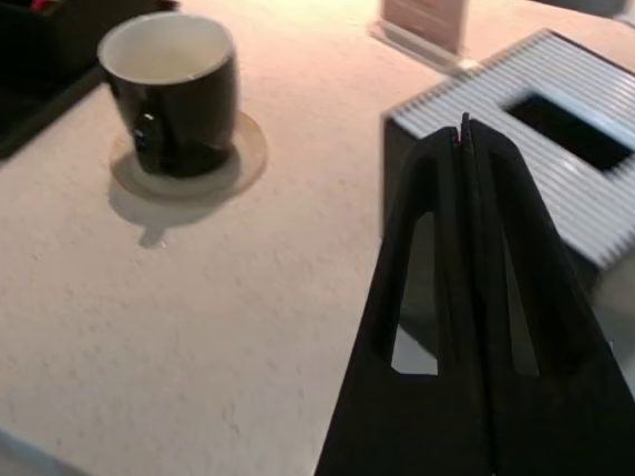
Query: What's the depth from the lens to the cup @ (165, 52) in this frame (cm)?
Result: 52.9 centimetres.
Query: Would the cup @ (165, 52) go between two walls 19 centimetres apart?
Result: Yes.
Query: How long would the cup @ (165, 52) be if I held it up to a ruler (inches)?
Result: 4.7 inches.
